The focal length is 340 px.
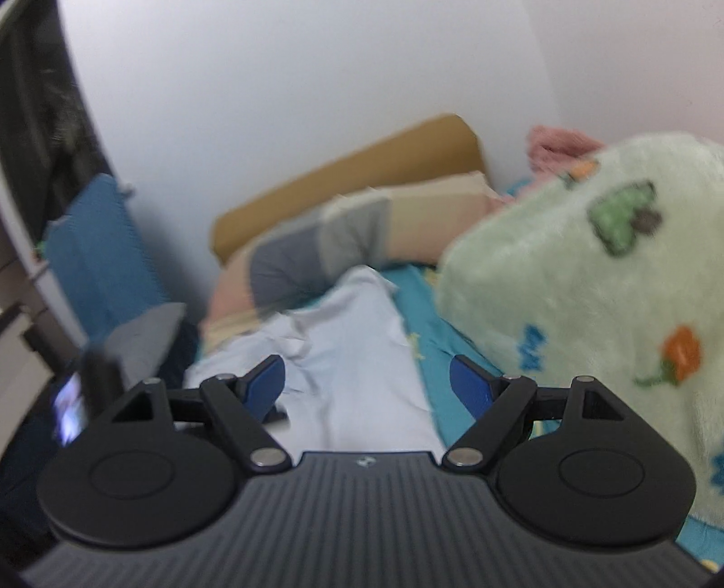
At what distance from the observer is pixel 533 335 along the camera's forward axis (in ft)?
0.928

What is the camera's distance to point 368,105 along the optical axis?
888mm

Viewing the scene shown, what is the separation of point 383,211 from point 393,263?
0.327ft

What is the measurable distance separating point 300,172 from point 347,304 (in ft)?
1.974

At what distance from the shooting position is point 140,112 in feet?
2.743

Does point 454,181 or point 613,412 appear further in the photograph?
point 454,181

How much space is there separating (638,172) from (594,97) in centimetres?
71.3

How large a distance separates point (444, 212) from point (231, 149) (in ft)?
2.331

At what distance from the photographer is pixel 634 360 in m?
0.189

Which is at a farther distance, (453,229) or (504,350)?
(453,229)

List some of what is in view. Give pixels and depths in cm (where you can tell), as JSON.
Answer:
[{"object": "green fleece blanket", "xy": [588, 281], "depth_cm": 23.8}, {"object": "lit screen", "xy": [73, 407]}, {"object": "shirt", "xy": [362, 362], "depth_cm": 42.7}, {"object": "teal sheet", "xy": [435, 362], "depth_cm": 40.6}]

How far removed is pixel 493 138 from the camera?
36.72 inches

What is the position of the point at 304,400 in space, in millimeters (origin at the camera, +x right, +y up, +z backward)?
(-78, -146, -391)

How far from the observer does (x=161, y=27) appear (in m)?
0.698

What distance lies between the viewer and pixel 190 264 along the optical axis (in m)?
1.108

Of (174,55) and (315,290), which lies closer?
(315,290)

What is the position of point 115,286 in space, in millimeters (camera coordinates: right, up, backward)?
(-872, -17, -918)

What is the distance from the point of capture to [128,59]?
0.733 meters
